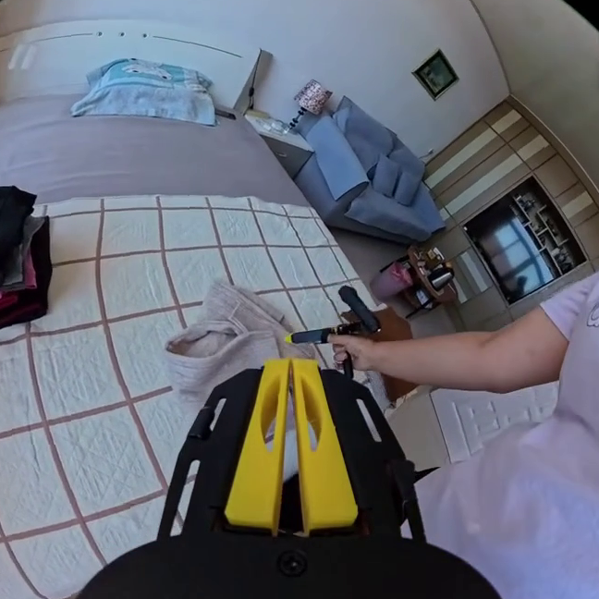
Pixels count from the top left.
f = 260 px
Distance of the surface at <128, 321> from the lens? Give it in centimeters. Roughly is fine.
48 cm
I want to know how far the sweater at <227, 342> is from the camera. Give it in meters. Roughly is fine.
0.58 m
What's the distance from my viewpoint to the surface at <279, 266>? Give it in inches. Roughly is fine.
34 in
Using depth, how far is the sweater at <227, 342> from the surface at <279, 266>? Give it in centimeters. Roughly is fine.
36 cm
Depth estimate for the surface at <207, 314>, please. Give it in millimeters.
598 mm
